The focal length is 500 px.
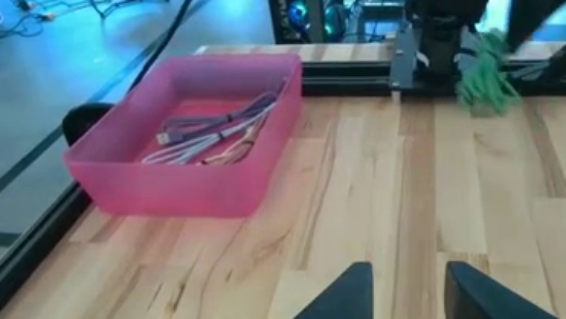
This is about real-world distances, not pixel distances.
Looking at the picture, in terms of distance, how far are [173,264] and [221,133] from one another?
0.21 meters

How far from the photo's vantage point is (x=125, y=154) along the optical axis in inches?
23.53

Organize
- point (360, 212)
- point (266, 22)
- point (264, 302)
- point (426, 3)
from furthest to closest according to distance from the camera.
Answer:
point (266, 22), point (426, 3), point (360, 212), point (264, 302)

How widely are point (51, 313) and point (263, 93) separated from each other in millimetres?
363

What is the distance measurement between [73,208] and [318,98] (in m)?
0.33

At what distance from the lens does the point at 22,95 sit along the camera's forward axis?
10.216ft

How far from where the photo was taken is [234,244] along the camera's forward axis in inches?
18.41

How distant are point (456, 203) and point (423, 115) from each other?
178 millimetres

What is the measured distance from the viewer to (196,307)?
1.352 ft

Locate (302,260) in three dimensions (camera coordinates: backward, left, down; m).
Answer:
(-0.435, -0.018, 0.089)

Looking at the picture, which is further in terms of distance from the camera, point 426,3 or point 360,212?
point 426,3

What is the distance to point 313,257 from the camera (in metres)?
0.44

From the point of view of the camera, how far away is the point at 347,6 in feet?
9.77

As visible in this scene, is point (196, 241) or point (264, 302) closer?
point (264, 302)

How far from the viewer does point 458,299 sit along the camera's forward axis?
0.287ft

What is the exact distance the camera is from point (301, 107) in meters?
0.67

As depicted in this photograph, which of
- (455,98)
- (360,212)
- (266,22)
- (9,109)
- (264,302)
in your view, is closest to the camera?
(264,302)

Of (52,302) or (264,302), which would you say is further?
(52,302)

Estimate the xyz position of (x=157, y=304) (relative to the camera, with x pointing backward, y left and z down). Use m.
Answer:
(-0.423, 0.102, 0.121)

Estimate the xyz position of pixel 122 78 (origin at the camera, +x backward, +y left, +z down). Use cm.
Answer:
(-312.5, 91.3, -46.3)

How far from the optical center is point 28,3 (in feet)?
14.45

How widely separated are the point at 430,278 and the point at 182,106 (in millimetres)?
454

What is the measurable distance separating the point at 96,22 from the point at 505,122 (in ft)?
13.21
